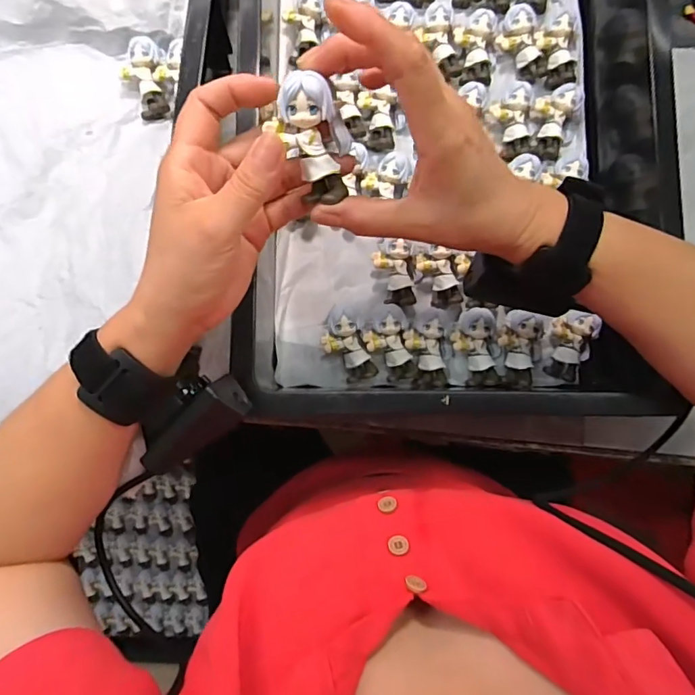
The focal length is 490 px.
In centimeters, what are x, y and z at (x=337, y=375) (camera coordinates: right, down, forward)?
(-0.9, 2.3, 40.0)

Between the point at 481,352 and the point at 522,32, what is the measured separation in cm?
26.7

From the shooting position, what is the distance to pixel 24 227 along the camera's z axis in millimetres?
395

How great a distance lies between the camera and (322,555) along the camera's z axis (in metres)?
0.269

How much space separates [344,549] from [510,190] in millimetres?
218

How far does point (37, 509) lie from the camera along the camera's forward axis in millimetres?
256

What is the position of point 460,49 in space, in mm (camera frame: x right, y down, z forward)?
(96, -254, 417)

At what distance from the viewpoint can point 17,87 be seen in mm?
398

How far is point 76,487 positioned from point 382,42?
0.882 ft

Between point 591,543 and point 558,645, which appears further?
point 591,543

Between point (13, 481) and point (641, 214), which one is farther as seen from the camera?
point (641, 214)

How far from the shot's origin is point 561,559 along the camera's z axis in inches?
9.16

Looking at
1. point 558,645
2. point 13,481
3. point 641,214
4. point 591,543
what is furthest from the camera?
point 641,214

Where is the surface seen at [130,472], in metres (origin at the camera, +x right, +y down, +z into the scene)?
(-0.136, 0.079, 0.307)

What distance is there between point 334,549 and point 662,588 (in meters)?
0.155

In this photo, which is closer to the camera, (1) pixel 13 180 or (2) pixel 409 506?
(2) pixel 409 506

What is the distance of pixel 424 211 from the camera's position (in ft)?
0.826

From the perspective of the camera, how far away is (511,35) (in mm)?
411

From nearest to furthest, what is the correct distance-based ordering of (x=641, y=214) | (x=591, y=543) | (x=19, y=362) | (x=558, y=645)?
(x=558, y=645) → (x=591, y=543) → (x=19, y=362) → (x=641, y=214)

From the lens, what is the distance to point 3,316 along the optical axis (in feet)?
1.217

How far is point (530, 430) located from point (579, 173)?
0.700 ft

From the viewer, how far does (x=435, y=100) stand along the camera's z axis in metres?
0.223

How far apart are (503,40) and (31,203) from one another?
0.410 metres
